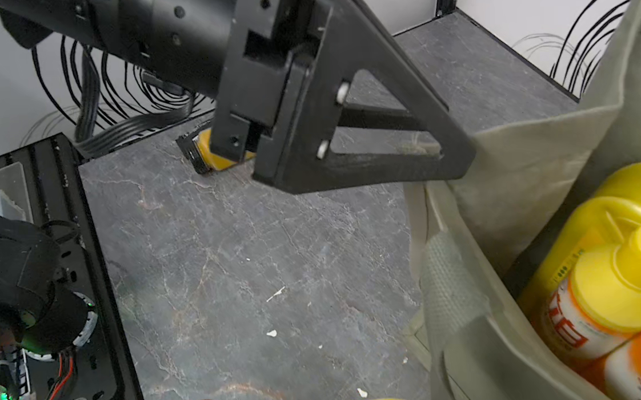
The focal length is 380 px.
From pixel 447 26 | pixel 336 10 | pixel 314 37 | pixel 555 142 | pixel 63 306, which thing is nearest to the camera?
pixel 336 10

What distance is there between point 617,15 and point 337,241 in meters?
0.516

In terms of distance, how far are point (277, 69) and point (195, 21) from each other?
0.040 metres

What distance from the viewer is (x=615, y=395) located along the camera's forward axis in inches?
8.50

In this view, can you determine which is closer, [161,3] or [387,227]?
[161,3]

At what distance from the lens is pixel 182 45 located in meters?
0.165

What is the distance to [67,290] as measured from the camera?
1.440 ft

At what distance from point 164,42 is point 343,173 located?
83 millimetres

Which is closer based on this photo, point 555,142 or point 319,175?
point 319,175

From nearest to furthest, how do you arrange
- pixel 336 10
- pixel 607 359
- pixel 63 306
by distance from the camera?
pixel 336 10 < pixel 607 359 < pixel 63 306

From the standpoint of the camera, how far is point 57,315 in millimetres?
411

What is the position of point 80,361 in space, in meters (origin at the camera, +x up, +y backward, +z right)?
(-0.159, -0.430, -0.243)

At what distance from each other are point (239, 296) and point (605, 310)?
37.2cm

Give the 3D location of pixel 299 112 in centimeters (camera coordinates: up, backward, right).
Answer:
(2.8, -14.2, -0.6)

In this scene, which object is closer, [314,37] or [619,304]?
[314,37]

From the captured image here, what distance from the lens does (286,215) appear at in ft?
1.704

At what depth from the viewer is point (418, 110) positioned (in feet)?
0.488

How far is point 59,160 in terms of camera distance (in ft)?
2.080

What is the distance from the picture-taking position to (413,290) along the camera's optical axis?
43.1 centimetres

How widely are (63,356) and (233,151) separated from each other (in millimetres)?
393

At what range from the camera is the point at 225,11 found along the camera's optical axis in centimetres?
15.7

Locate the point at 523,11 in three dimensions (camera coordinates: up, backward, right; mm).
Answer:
(316, -669, 367)

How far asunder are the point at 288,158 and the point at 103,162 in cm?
55.3
